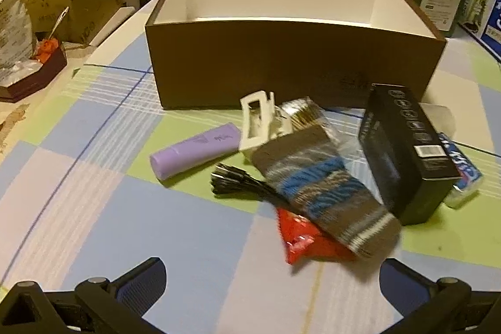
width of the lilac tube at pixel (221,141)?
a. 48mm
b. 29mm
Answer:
b. 29mm
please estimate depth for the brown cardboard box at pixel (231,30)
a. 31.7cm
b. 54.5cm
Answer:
a. 31.7cm
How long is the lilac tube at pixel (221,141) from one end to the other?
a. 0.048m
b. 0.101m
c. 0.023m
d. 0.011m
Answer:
b. 0.101m
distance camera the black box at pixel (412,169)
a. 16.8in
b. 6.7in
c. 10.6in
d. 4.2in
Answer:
c. 10.6in
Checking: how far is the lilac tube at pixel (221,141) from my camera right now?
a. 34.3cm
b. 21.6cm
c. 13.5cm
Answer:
a. 34.3cm
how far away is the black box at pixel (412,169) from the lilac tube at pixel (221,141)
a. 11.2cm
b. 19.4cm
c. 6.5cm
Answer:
b. 19.4cm
